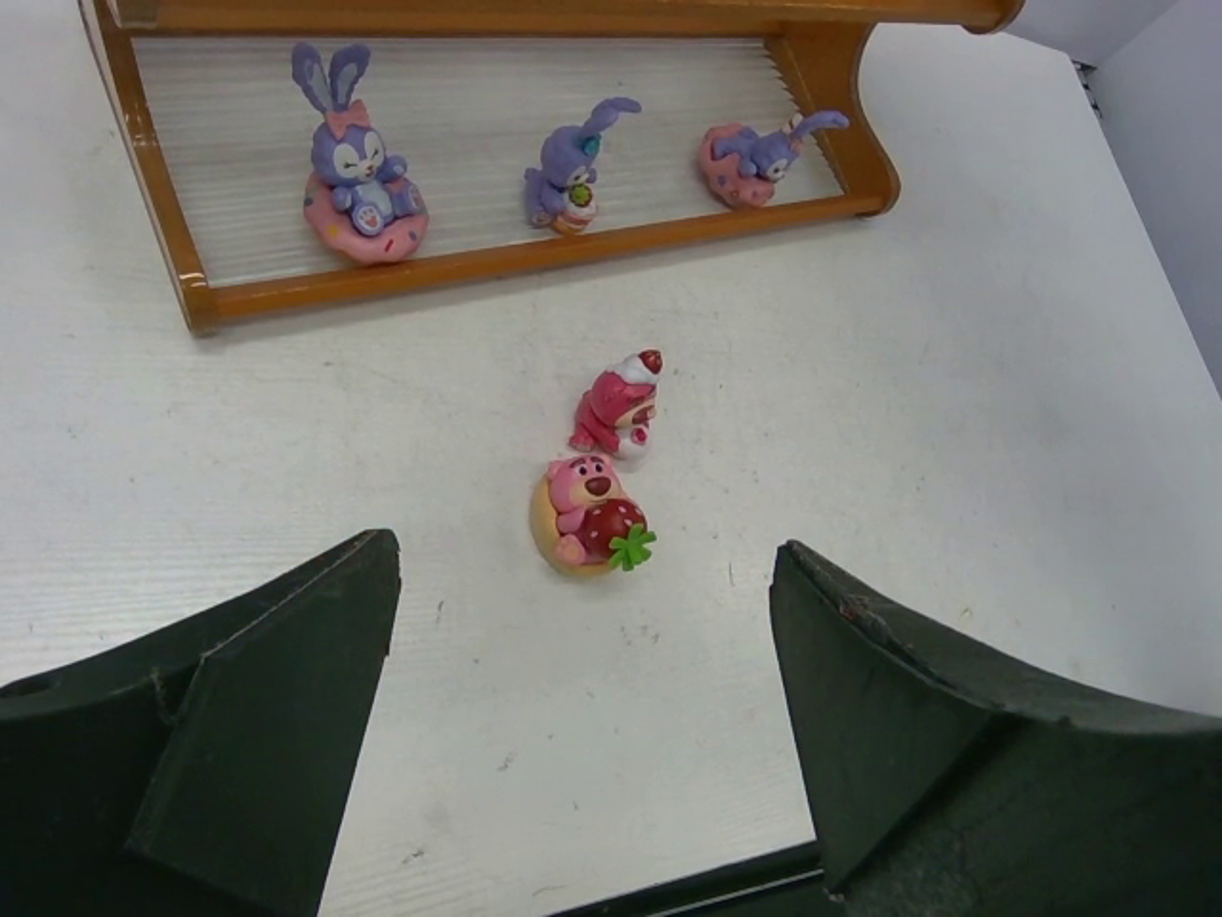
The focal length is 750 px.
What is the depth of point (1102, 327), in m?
0.669
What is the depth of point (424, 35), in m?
0.463
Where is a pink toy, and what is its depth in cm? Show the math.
Location: (617, 411)
Opposite edges: (585, 393), (654, 407)
Apparent size = sqrt((654 - 585)**2 + (407 - 393)**2) = 70 px
Real size ~ 3.6 cm
Distance = focal length * real size / apparent size = 750 * 3.6 / 70 = 38.6 cm
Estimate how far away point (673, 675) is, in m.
0.392
